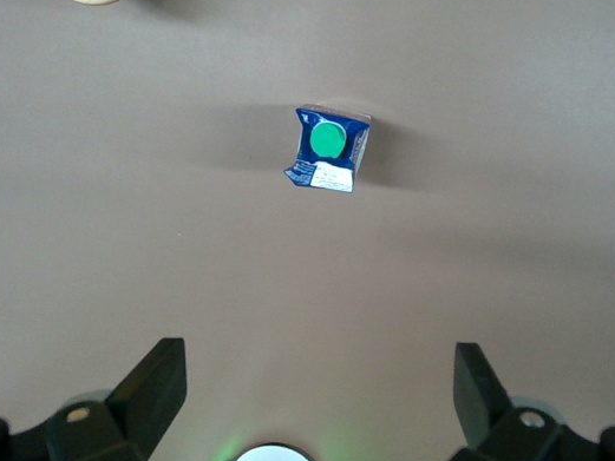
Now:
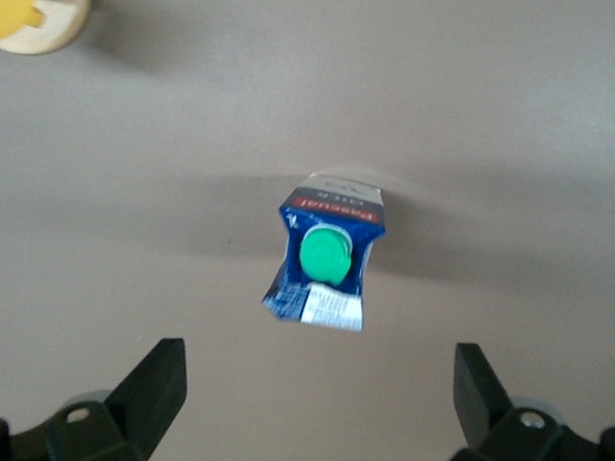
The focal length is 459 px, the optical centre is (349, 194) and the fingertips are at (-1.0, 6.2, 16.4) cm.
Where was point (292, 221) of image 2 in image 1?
[304, 118]
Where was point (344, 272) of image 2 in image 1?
[340, 150]
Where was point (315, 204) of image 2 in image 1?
[321, 109]
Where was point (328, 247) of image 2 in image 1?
[330, 133]
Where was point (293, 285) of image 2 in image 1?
[305, 162]
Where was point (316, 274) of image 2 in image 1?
[321, 152]
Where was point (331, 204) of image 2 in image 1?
[332, 111]
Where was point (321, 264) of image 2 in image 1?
[325, 145]
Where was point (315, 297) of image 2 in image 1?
[320, 171]
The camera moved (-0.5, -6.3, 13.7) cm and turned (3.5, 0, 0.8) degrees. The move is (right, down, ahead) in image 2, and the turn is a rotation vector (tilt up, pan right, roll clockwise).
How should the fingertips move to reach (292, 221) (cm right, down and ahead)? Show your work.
Same point in image 1: (304, 118)
Lens distortion: small
Without the rotation = (304, 118) rotated by (-3.5, 0, -0.8) degrees = (304, 147)
Parallax in y = 147 - 221 = -74 px
Pixels from centre = 147 - 194 = -47 px
Depth = (focal length * move down - pixels from centre * move ahead) / parallax = (459 * (-6.3) - (-47) * 13.7) / (-74) = (-2891.7 - (-643.9)) / (-74) = -2247.8 / (-74) = 30.4 cm
Right of the camera = (x - centre x) * depth / focal length = (292 - 349) * 30.4 / 459 = -3.8 cm
Down from the camera = (y - centre y) * depth / focal length = (221 - 194) * 30.4 / 459 = 1.8 cm
From the fingertips = (right, down, depth) - fingertips = (-3.8, 1.8, 30.4) - (-1.0, 6.2, 16.4) = (-2.8, -4.4, 14.0) cm
Would the fingertips close on that exact spot? no
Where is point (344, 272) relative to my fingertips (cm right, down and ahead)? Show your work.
Same point in image 1: (340, 150)
Lens distortion: small
Without the rotation = (340, 150) rotated by (-3.5, 0, -0.8) degrees = (340, 178)
Parallax in y = 178 - 272 = -94 px
Pixels from centre = 178 - 194 = -16 px
Depth = (focal length * move down - pixels from centre * move ahead) / parallax = (459 * (-6.3) - (-16) * 13.7) / (-94) = (-2891.7 - (-219.2)) / (-94) = -2672.5 / (-94) = 28.4 cm
Right of the camera = (x - centre x) * depth / focal length = (344 - 349) * 28.4 / 459 = -0.3 cm
Down from the camera = (y - centre y) * depth / focal length = (272 - 194) * 28.4 / 459 = 4.8 cm
From the fingertips = (right, down, depth) - fingertips = (-0.3, 4.8, 28.4) - (-1.0, 6.2, 16.4) = (0.7, -1.4, 12.0) cm
Would the fingertips close on that exact spot? no
